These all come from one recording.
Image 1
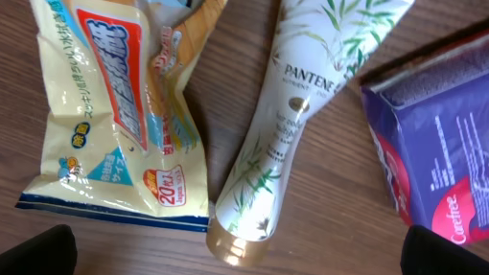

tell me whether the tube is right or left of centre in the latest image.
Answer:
right
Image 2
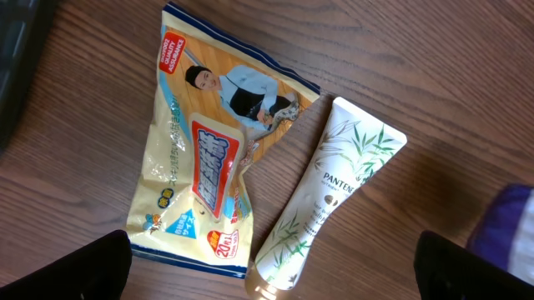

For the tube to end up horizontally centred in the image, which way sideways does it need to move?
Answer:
left
